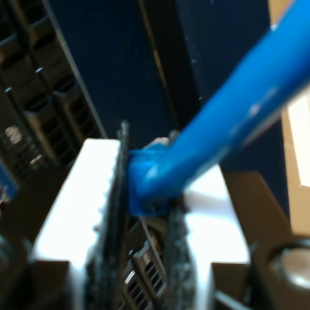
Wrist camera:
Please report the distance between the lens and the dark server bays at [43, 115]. Roughly 11.9 in.
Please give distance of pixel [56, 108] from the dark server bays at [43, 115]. Roughly 0.5 in in a straight line.
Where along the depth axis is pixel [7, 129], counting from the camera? The camera is 11.4 in from pixel [7, 129].
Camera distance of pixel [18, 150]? The camera is 11.8 in from pixel [18, 150].
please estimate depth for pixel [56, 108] Around 12.1 in.
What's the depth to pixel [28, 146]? Approximately 12.0 in.
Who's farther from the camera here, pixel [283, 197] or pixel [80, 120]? Pixel [283, 197] is the more distant one.
